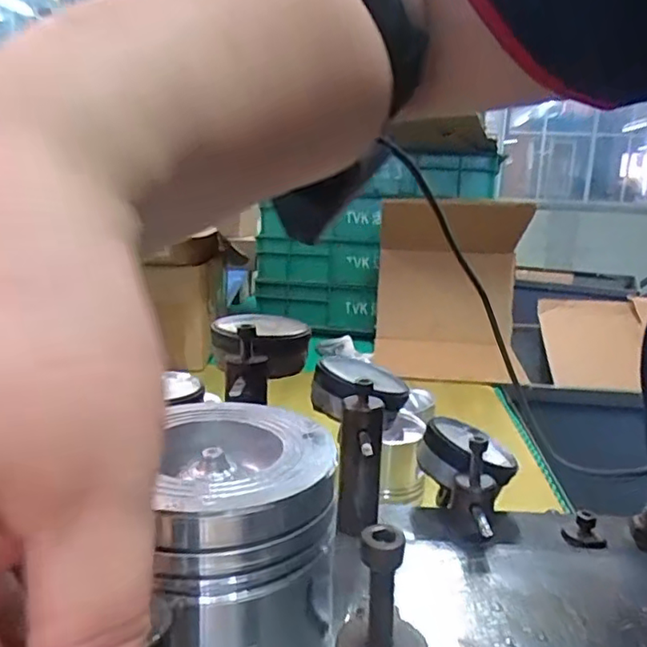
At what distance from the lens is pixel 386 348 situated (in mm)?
1175

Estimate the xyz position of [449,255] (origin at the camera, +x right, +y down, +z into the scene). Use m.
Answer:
(0.257, -0.138, 1.223)

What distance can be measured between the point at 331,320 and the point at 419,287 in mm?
190

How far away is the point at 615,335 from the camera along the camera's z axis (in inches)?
86.87

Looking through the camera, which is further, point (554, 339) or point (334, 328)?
point (554, 339)

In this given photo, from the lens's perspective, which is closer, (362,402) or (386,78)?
(386,78)

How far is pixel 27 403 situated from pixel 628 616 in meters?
0.248

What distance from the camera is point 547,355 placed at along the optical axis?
215.9 cm

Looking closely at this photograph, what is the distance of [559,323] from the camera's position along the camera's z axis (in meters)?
2.208

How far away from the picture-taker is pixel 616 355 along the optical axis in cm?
216.7

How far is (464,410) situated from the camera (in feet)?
3.145

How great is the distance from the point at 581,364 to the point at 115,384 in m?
2.278

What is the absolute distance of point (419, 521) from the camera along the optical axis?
1.061 ft

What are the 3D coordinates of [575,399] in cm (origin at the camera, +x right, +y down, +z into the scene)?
(60.1, 18.1, 143.4)

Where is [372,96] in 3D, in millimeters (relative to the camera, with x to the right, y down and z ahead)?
(18, -81, 215)

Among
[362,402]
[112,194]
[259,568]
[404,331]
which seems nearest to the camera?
[112,194]

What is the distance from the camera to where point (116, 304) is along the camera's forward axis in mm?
115

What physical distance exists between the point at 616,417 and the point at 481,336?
41.9 centimetres

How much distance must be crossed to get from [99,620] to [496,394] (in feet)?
3.089

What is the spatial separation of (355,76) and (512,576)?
0.721 ft

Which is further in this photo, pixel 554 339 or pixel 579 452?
pixel 554 339

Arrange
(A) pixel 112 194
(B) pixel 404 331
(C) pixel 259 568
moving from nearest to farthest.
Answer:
(A) pixel 112 194 < (C) pixel 259 568 < (B) pixel 404 331

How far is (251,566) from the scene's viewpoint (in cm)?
17.5
